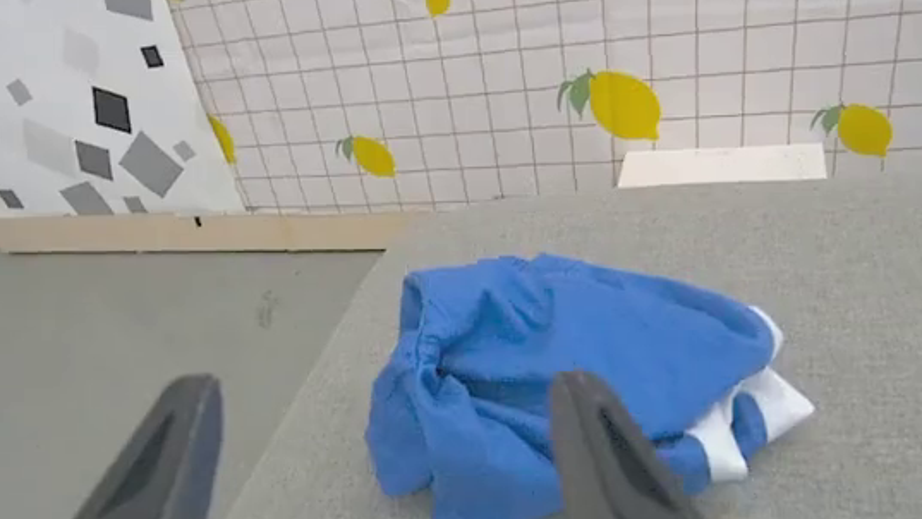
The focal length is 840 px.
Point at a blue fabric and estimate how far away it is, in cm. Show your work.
Pixel: (510, 322)
Edges: (370, 417), (773, 347)
Apparent size = sqrt((773 - 370)^2 + (417 - 347)^2) = 409 px
True size: about 15.2 cm
Depth = focal length * true size / apparent size = 840 * 15.2 / 409 = 31.2 cm
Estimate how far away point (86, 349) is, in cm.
123.3
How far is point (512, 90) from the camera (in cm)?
101.3
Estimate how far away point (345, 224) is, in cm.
122.4
